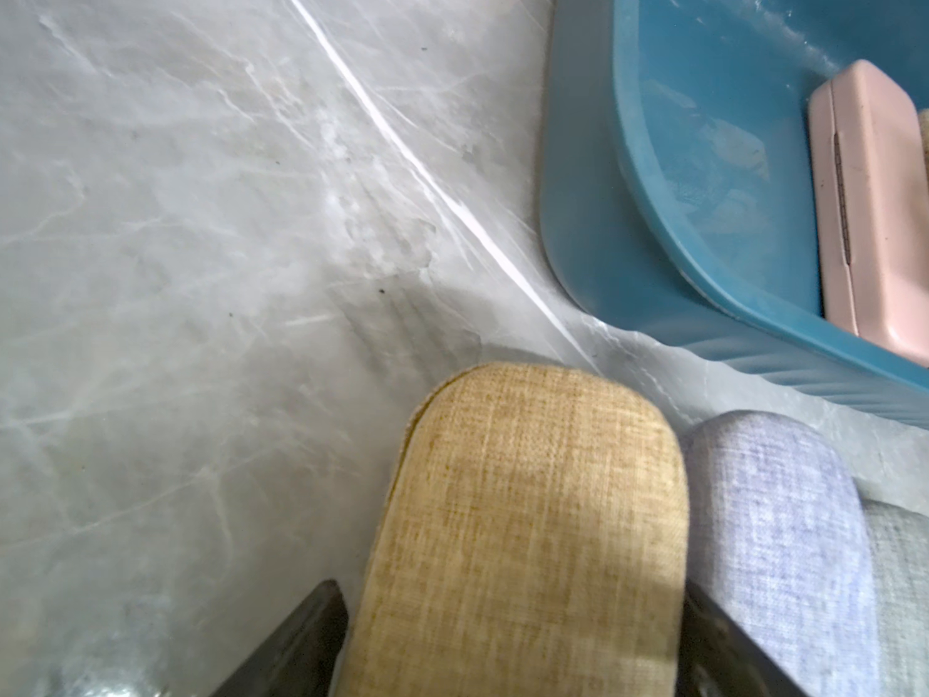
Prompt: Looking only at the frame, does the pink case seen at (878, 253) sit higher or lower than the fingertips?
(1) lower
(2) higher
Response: (2)

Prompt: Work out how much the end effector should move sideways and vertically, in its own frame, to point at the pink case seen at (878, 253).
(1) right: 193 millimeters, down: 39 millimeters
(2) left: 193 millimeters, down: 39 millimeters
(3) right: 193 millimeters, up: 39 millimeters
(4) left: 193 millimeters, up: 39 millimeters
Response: (3)

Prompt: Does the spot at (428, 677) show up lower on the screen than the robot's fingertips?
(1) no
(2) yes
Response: (2)

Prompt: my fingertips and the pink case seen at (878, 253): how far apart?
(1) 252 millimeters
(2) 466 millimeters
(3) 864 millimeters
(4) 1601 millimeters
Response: (1)

